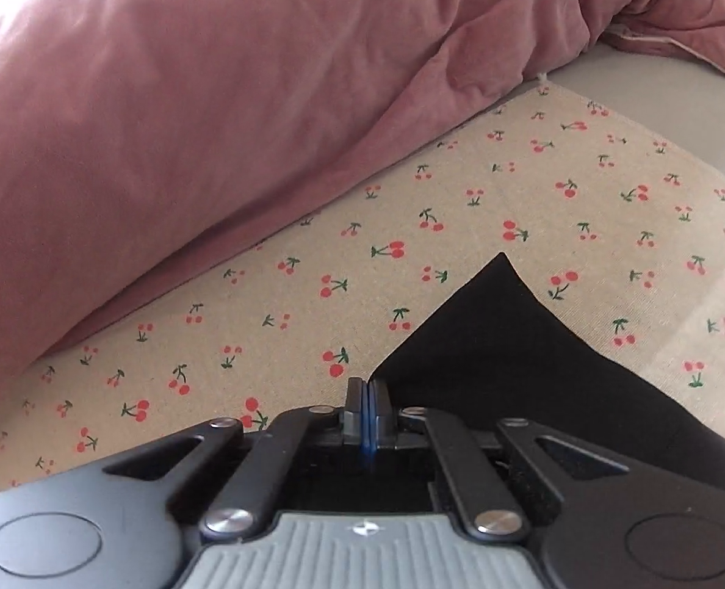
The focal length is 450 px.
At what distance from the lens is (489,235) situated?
0.221 m

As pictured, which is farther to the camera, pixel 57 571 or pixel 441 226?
pixel 441 226

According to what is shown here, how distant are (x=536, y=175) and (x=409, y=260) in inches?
3.52

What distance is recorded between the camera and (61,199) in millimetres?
182

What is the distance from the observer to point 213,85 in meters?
0.203

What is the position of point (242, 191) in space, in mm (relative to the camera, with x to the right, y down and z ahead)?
(-64, -55, 239)

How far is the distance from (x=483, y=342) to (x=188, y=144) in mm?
163

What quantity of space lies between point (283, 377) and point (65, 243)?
0.127 metres

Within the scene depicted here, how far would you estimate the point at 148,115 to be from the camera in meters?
0.192

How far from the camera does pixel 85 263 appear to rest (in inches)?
8.05

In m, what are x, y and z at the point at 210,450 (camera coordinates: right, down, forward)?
(-0.028, 0.028, 0.078)

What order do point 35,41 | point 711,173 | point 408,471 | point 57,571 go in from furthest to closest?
1. point 711,173
2. point 35,41
3. point 408,471
4. point 57,571

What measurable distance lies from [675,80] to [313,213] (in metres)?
0.308

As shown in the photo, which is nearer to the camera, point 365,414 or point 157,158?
point 365,414

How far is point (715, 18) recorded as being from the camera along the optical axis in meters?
0.261

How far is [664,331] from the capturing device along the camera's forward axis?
16.4 centimetres

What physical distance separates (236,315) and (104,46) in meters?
0.153

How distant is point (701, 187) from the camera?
0.205 metres

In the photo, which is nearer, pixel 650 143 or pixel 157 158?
pixel 157 158

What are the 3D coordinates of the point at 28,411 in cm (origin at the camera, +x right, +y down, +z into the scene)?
(-19.3, 6.7, 21.0)

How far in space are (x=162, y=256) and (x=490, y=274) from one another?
0.169 m

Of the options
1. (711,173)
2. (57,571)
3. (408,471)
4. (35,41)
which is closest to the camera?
(57,571)

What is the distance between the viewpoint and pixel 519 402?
15.3 centimetres
